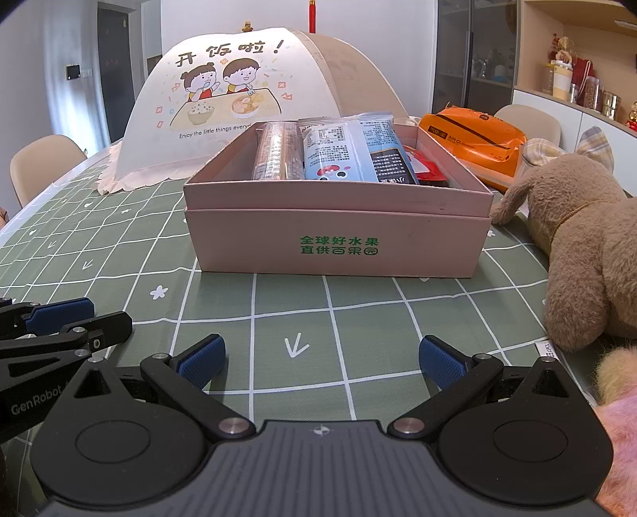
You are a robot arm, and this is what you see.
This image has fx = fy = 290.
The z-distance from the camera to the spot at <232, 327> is 17 centimeters.
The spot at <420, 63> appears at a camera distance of 157 centimeters.
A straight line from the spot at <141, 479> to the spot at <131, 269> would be 21 centimeters long.
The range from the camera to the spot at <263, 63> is 36 centimeters.
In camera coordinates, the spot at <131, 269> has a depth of 21 centimeters.
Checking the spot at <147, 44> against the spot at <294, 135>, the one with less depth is the spot at <294, 135>.
